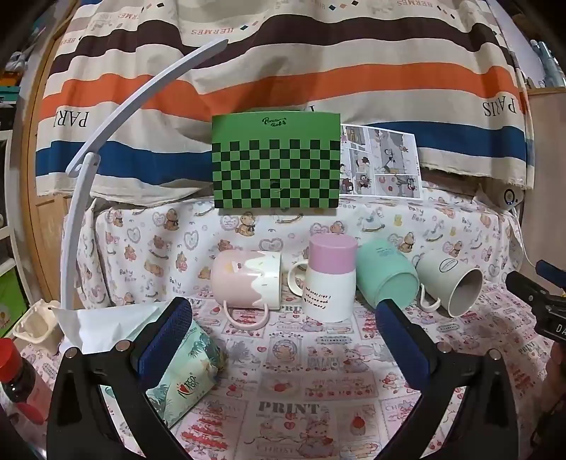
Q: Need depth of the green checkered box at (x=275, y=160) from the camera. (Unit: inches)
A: 10.7 in
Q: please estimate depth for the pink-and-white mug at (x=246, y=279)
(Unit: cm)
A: 26.8 cm
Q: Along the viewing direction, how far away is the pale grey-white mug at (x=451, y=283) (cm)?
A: 23.5 cm
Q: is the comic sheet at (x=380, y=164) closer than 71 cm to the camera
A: yes
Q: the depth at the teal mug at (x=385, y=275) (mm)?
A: 254 mm
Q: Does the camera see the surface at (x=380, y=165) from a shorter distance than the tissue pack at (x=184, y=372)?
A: no
